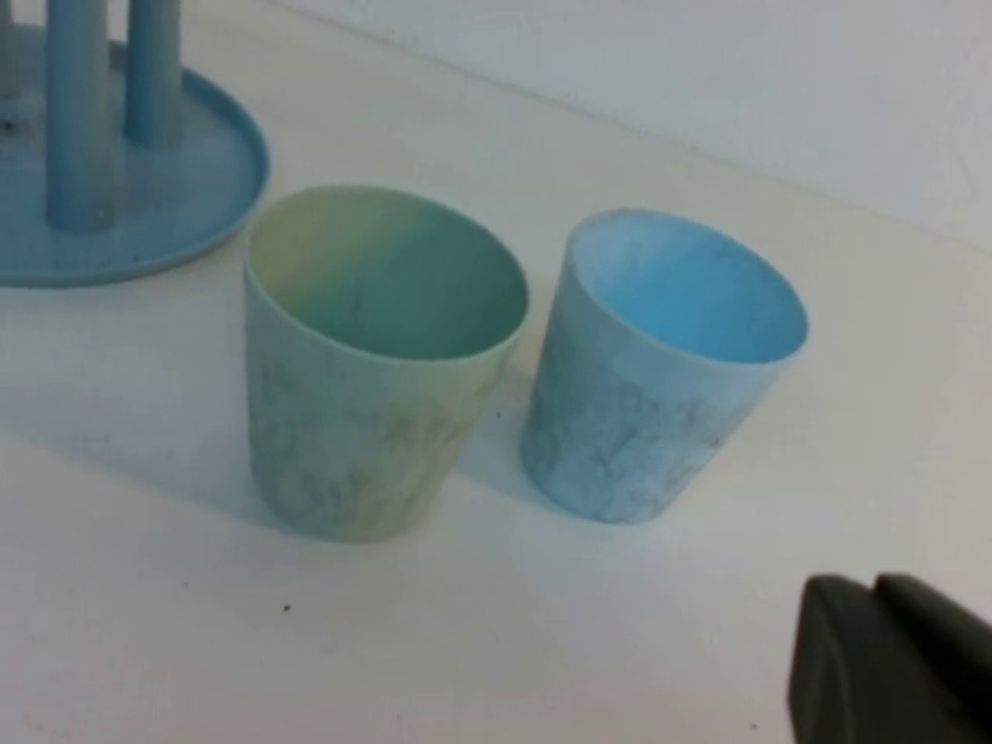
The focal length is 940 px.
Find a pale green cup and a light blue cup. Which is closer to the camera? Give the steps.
Pale green cup: pixel (375, 357), depth ≈ 22.4 cm
Light blue cup: pixel (665, 365), depth ≈ 26.1 cm
Compare the depths: 22.4 < 26.1
Answer: pale green cup
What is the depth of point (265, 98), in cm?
47.2
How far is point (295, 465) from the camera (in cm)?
26.3
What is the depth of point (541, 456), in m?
0.318
